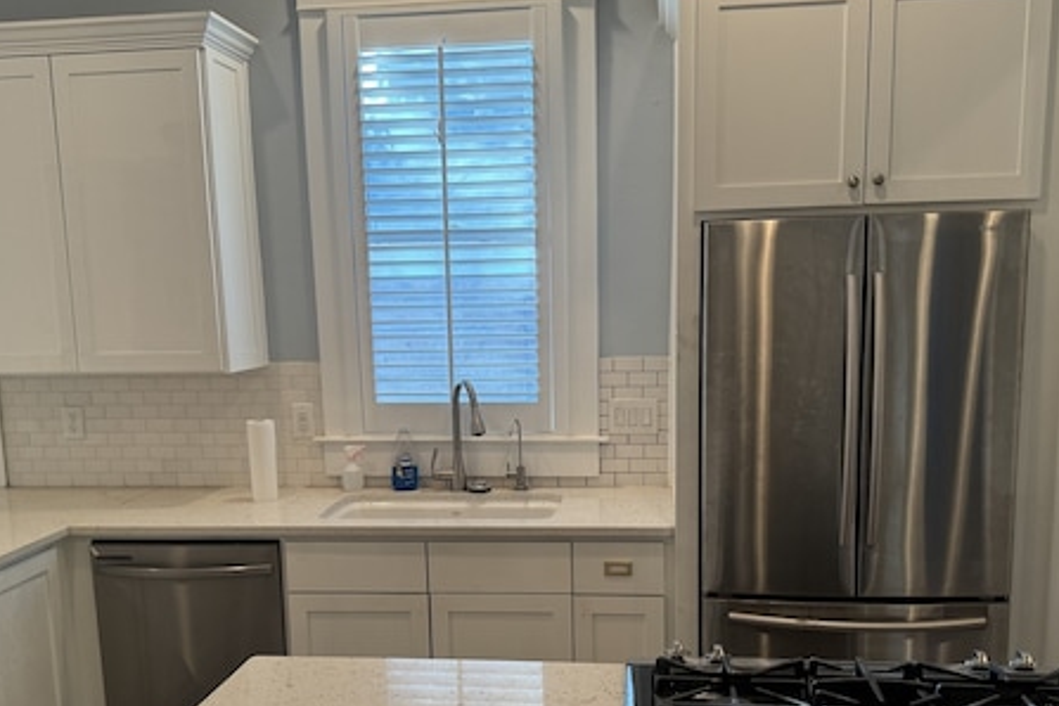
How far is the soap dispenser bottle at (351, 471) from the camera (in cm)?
354.3
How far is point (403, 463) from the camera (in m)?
3.52
